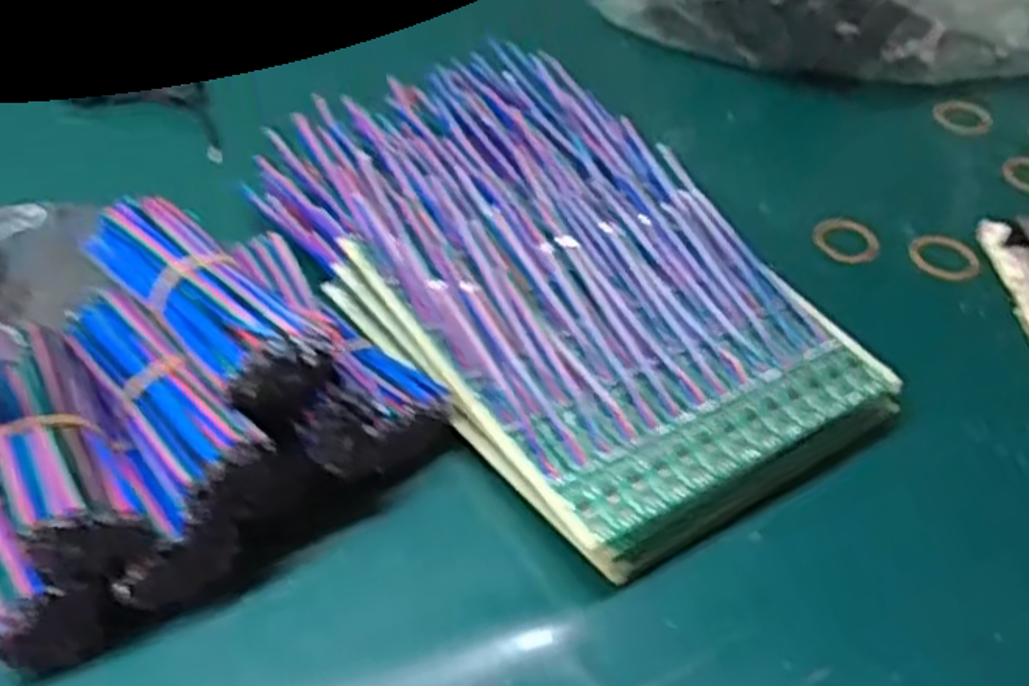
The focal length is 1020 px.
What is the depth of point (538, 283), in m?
0.46
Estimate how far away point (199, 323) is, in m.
0.36
